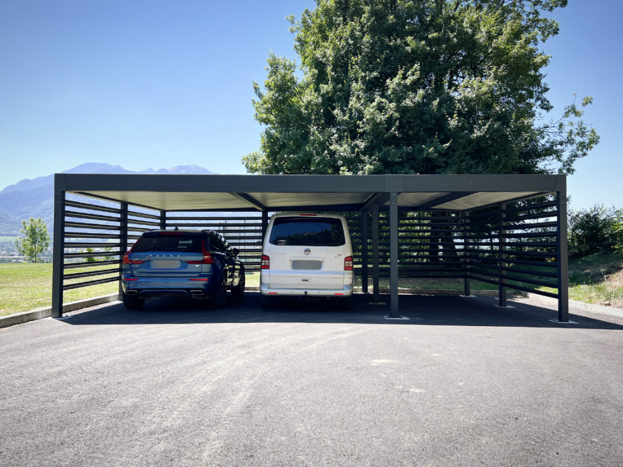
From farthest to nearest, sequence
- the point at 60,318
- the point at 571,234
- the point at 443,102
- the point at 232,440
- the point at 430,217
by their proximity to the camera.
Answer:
the point at 571,234 > the point at 443,102 > the point at 430,217 > the point at 60,318 > the point at 232,440

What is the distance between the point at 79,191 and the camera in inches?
342

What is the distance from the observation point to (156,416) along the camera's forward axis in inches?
139

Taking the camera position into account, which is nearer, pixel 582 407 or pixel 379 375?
pixel 582 407

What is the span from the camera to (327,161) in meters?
16.8

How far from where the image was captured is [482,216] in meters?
11.2

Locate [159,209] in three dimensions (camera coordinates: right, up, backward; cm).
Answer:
(-483, 75, -1410)

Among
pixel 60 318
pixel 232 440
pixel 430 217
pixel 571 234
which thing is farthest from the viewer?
pixel 571 234

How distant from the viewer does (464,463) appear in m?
2.80

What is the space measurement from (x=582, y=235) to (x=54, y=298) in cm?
2057

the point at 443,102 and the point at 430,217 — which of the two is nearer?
the point at 430,217

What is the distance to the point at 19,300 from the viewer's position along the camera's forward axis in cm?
969

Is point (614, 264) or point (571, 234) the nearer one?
point (614, 264)

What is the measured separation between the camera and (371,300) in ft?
38.0

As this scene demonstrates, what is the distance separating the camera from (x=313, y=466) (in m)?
2.74

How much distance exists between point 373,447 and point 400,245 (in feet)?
40.1

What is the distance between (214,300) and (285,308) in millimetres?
1546

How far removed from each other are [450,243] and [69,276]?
10010 mm

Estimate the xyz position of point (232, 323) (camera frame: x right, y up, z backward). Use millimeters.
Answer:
(-1351, -1542, -7583)

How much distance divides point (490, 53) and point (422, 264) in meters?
10.6

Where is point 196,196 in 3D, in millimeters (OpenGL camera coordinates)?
(-2839, 921, -10939)

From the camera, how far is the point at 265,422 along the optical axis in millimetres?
3399

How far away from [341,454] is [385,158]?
14.0m
